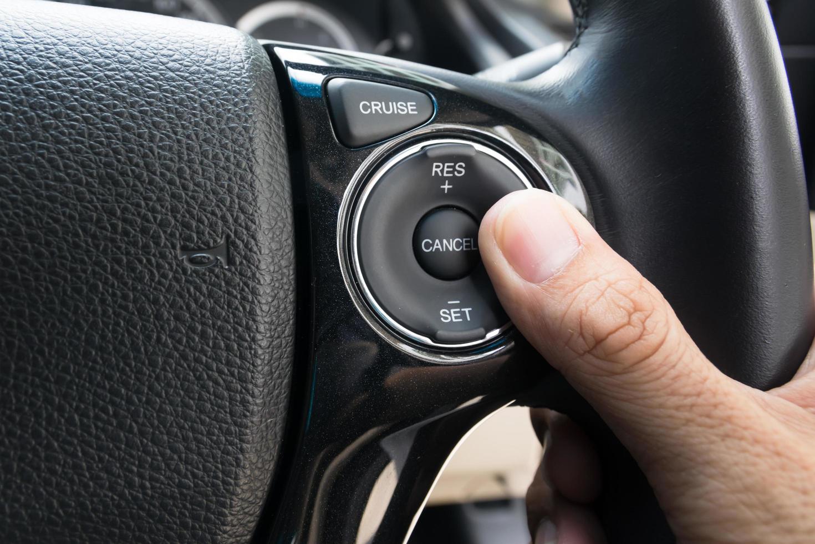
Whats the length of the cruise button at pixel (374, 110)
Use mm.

20 millimetres.

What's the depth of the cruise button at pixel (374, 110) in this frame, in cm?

19 centimetres.

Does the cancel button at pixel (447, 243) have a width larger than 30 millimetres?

No.

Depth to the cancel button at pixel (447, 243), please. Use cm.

19 centimetres.

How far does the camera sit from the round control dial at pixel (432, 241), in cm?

19 centimetres.

